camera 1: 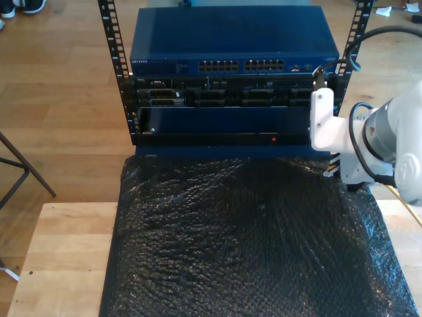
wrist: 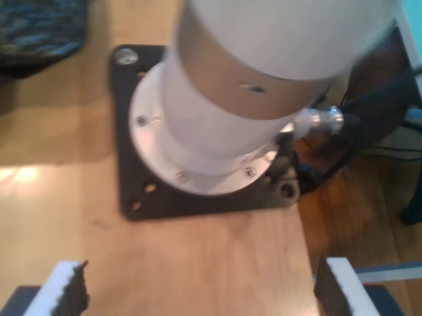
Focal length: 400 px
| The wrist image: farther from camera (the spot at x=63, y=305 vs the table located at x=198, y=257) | The table located at x=198, y=257 |
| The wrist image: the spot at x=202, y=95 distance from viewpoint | 18.4 cm |
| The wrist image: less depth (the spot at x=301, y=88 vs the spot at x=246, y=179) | The spot at x=301, y=88 |
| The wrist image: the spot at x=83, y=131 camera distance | 30.7 cm |
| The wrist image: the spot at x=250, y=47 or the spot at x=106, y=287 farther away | The spot at x=106, y=287 |
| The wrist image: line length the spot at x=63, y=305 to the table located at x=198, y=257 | 19.5 cm |
